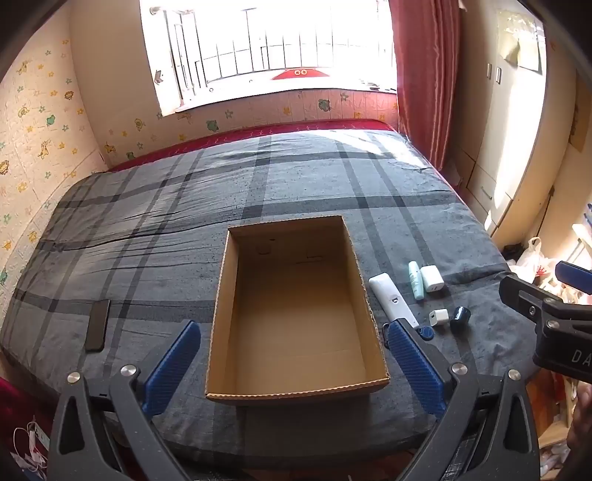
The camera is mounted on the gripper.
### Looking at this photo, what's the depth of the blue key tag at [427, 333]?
34.6 cm

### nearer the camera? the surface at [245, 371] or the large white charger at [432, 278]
The surface at [245, 371]

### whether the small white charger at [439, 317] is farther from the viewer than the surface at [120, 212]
No

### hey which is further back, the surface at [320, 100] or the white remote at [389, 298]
The surface at [320, 100]

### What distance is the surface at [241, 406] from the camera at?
30.1 cm

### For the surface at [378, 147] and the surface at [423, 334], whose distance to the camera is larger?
The surface at [378, 147]

